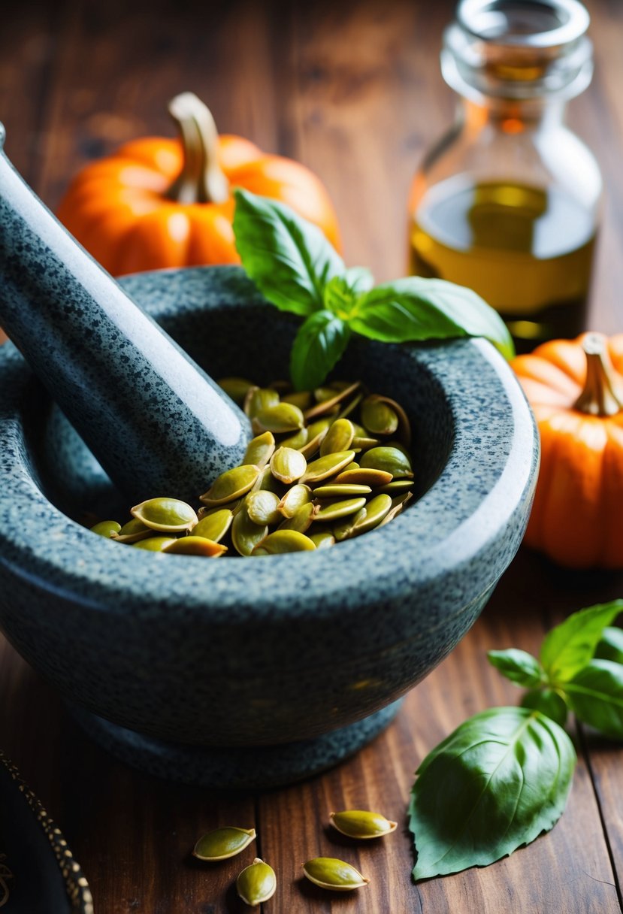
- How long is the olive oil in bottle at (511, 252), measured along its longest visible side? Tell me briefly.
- Somewhere around 61mm.
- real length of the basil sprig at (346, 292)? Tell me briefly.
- Around 74mm long.
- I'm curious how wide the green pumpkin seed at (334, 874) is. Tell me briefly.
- 7mm wide.
